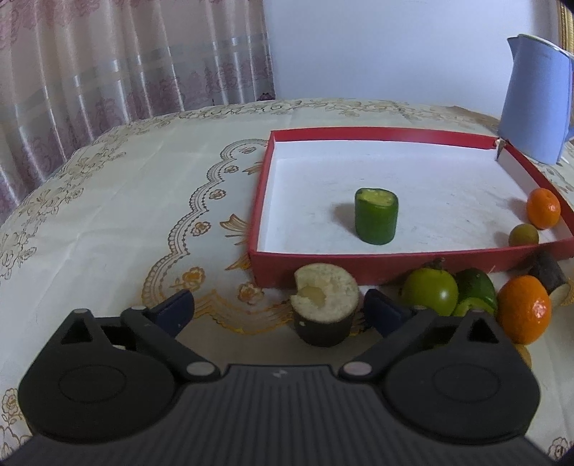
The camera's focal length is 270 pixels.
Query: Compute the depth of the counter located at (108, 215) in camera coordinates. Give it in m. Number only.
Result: 0.252
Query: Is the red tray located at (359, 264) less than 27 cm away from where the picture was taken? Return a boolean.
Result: true
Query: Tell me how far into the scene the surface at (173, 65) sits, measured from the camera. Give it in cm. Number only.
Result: 72.1
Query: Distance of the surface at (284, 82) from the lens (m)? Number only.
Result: 1.124
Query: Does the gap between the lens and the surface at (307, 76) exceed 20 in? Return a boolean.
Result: true
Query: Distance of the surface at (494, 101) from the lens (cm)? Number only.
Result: 69.6
